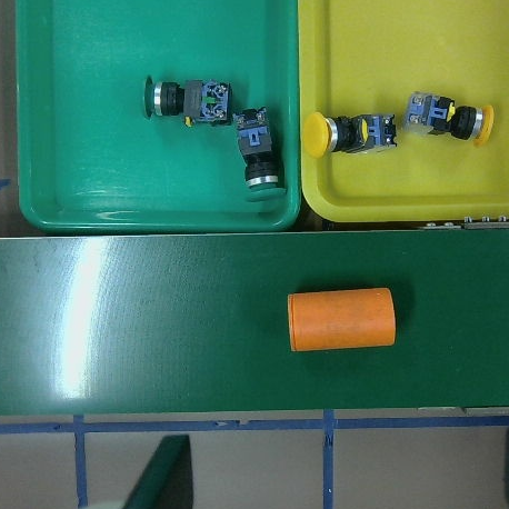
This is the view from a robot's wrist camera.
Checking alignment with the green tray seen at (102, 168): does the arm go left or right? Tell me briefly. Left, judging by the image.
To aim at the yellow cap seen at (316, 129), where should the TCP go, across and up or down? Tell me briefly. Slide 0.2in to the left and 5.3in up.
In the image seen by the wrist camera, must the arm shift upward or downward to aim at the green tray seen at (102, 168)? Tell me briefly. Go up to aim at the green tray seen at (102, 168).
8in forward along the gripper axis — would that still leave it short of the green tray seen at (102, 168)? Answer yes or no. Yes
